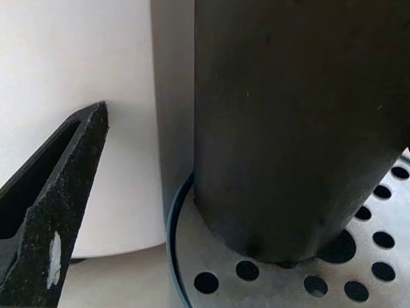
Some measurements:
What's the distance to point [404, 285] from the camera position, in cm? 13.5
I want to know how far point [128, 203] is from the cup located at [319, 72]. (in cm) 10.1
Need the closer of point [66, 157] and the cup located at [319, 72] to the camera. cup located at [319, 72]
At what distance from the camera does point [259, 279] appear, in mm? 134
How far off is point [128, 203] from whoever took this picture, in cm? 15.6
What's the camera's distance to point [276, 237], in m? 0.127
